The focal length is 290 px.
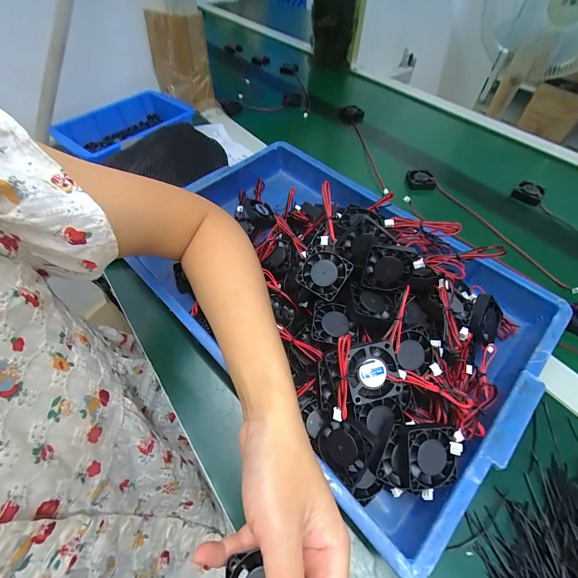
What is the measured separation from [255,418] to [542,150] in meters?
0.81

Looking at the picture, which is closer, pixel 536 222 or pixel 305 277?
pixel 305 277

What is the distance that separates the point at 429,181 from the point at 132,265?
467mm

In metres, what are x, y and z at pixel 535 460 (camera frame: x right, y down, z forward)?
(0.211, 0.147, 0.251)

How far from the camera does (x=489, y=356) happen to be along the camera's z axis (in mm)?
278

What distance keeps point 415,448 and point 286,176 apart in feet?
1.37

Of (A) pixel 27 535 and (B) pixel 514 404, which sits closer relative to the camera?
(A) pixel 27 535

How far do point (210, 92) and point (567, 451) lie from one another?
2.644 ft

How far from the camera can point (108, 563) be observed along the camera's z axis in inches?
8.39

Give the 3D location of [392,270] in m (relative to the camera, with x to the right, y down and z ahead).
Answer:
(0.089, -0.016, 0.252)

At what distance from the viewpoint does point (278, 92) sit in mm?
836

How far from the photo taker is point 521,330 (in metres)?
0.32

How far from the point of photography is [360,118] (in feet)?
2.16

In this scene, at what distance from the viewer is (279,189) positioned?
47.3cm

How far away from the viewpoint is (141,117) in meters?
0.58

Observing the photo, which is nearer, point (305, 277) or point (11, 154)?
point (11, 154)

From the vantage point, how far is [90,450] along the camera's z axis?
200 mm

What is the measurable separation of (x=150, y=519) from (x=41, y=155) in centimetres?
29.6

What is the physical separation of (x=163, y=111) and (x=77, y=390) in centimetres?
55.7

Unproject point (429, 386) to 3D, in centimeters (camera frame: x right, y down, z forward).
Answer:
(11.0, 7.6, 22.8)

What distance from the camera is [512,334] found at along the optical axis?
31.6cm

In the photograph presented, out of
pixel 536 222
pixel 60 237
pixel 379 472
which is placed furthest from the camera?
pixel 536 222

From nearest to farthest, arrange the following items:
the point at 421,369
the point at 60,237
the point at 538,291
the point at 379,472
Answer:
the point at 60,237 → the point at 379,472 → the point at 421,369 → the point at 538,291
